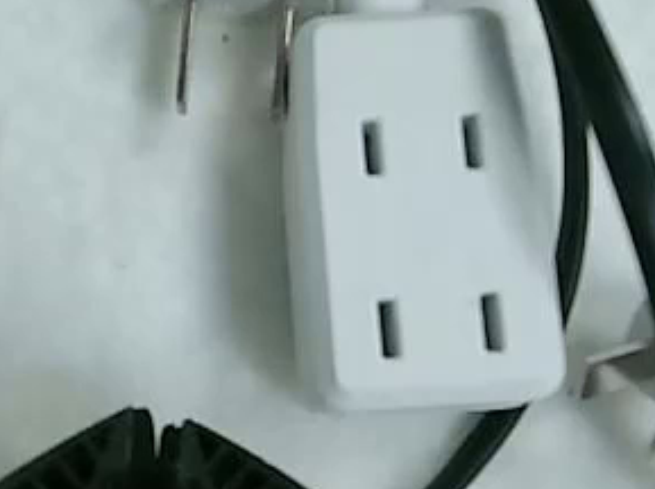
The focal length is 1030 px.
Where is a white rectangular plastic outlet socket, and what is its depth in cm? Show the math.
Location: (418, 216)
Endpoints: (404, 14), (434, 405)
Span in pixels = sqrt((434 - 404)^2 + (405 - 14)^2) = 392 px
Real span ≈ 4.9 cm
Depth = focal length * real span / span in pixels = 1030 * 4.9 / 392 = 12.9 cm
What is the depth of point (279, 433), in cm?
14.4
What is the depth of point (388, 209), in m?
0.126
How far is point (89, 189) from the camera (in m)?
0.145
